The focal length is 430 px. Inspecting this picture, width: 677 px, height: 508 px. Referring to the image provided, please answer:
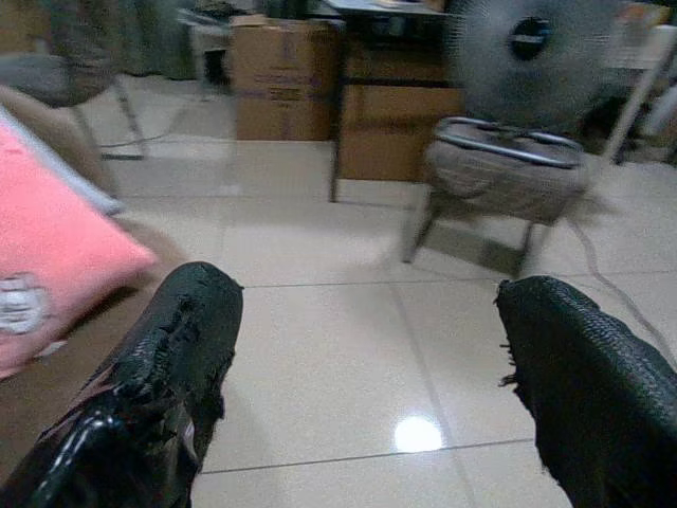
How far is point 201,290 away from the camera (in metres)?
0.08

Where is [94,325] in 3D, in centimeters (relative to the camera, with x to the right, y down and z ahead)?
(-35.1, 10.8, 62.8)

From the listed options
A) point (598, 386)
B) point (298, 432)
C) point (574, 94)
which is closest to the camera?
point (598, 386)

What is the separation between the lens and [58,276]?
1.847 feet

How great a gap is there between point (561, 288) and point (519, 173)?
113.9 cm

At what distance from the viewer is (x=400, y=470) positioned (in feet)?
2.93

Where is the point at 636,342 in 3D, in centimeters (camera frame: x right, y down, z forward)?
(4.8, 1.5, 6.9)

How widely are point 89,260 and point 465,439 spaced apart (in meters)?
0.83

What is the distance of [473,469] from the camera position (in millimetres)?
905

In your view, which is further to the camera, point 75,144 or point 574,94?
point 574,94

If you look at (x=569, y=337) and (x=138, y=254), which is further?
(x=138, y=254)

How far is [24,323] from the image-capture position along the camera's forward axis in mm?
536

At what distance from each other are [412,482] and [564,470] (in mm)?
919

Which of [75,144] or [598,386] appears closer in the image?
[598,386]

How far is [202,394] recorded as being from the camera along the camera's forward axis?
0.241 ft

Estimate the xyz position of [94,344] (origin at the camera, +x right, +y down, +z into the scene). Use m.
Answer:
(-0.336, 0.130, 0.602)

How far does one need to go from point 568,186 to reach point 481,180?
21.0 centimetres

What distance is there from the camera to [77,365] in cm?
57.1

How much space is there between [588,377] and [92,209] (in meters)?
0.71

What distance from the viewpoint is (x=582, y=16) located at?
1001 millimetres

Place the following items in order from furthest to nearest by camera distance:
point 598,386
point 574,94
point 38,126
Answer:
point 574,94, point 38,126, point 598,386

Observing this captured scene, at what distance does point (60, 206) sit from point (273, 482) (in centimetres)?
63.5

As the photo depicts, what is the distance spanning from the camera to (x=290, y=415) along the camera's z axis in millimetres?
966
